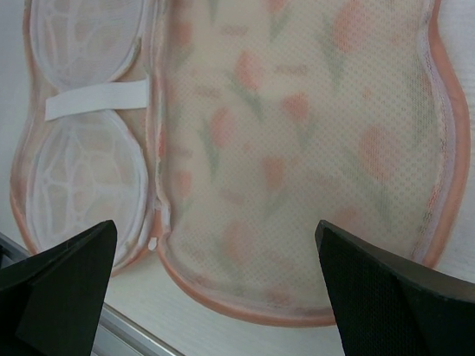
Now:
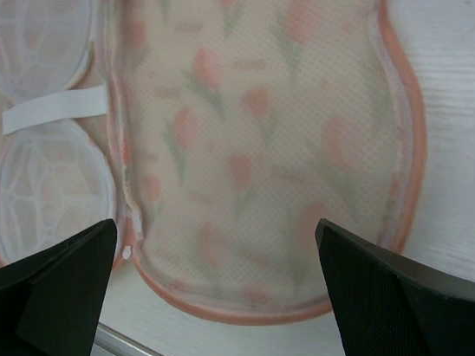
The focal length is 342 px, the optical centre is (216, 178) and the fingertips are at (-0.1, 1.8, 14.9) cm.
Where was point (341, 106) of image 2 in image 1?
[382, 116]
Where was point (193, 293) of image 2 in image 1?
[215, 289]
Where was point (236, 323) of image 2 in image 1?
[256, 322]
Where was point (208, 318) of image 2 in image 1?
[228, 315]
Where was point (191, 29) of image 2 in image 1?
[237, 32]
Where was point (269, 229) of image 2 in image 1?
[297, 233]
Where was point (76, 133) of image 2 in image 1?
[115, 124]
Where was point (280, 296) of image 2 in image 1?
[304, 299]
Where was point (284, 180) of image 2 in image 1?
[318, 185]
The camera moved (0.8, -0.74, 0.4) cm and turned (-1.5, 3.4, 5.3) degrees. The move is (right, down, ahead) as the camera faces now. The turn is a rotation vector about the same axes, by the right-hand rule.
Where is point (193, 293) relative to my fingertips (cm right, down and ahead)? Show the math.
In image 1: (215, 289)
Lens distortion: small
With the camera's turn undone = (215, 289) rotated by (1.5, -3.4, -5.3) degrees = (205, 280)
Disparity in y = 280 − 293 = -13 px
Pixels from centre = 280 − 178 = 102 px
Depth = (focal length × move down − pixels from centre × move ahead) ÷ disparity = (342 × (-0.74) − 102 × 0.4) ÷ (-13) = (-253.08 − 40.8) ÷ (-13) = -293.88 ÷ (-13) = 22.6 cm
Right of the camera = (x − centre x) × depth ÷ focal length = (193 − 216) × 22.6 ÷ 342 = -1.5 cm
Down from the camera = (y − centre y) × depth ÷ focal length = (293 − 178) × 22.6 ÷ 342 = 7.6 cm
Offset = (right, down, depth) − fingertips = (-1.5, 7.6, 22.6) − (-0.1, 1.8, 14.9) = (-1.4, 5.8, 7.7) cm
Between the fingers? no
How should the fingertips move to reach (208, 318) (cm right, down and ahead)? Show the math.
In image 1: (228, 315)
Lens distortion: small
With the camera's turn undone = (228, 315) rotated by (1.5, -3.4, -5.3) degrees = (220, 304)
Disparity in y = 304 − 318 = -14 px
Pixels from centre = 304 − 178 = 126 px
Depth = (focal length × move down − pixels from centre × move ahead) ÷ disparity = (342 × (-0.74) − 126 × 0.4) ÷ (-14) = (-253.08 − 50.4) ÷ (-14) = -303.48 ÷ (-14) = 21.7 cm
Right of the camera = (x − centre x) × depth ÷ focal length = (208 − 216) × 21.7 ÷ 342 = -0.5 cm
Down from the camera = (y − centre y) × depth ÷ focal length = (318 − 178) × 21.7 ÷ 342 = 8.9 cm
Offset = (right, down, depth) − fingertips = (-0.5, 8.9, 21.7) − (-0.1, 1.8, 14.9) = (-0.4, 7.1, 6.8) cm
Between the fingers? no
